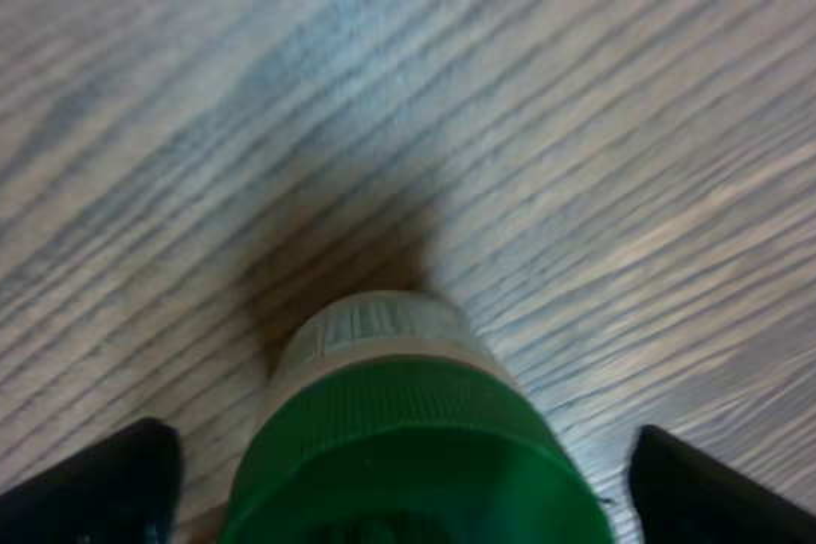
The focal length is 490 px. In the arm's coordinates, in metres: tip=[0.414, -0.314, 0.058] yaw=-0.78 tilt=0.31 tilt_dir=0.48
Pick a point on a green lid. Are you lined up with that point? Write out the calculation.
Green lid: at (405, 454)
Going straight down, the gripper lands at: (393, 446)
Error right in the picture ~ 0.000 m
Error up in the picture ~ 0.011 m
Picture right, in the arm's axes = (cos(yaw), sin(yaw)) = (cos(-0.78), sin(-0.78)) = (0.711, -0.703)
Picture up, in the arm's axes = (-sin(yaw), cos(yaw)) = (0.703, 0.711)
Move = error right * picture right + error up * picture up = 0.000 * (0.711, -0.703) + 0.011 * (0.703, 0.711) = (0.008, 0.008) m
New position = tip + move = (0.414, -0.314) + (0.008, 0.008) = (0.422, -0.306) m
Distance to move = sqrt(0.008**2 + 0.008**2) = 0.011 m
Lined up (within 0.02 m)? 0.011 < 0.02, so yes
